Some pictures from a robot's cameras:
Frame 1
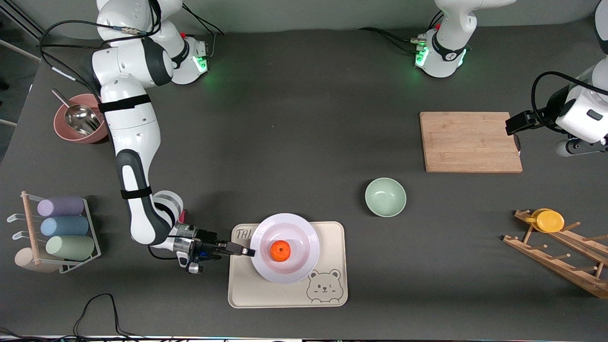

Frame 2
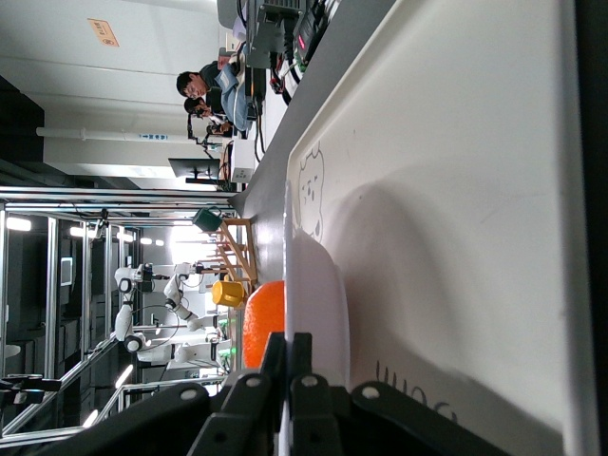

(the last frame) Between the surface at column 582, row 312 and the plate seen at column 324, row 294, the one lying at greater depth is the plate seen at column 324, row 294.
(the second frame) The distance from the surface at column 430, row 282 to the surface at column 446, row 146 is 0.059 m.
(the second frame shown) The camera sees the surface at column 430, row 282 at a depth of 0.161 m.
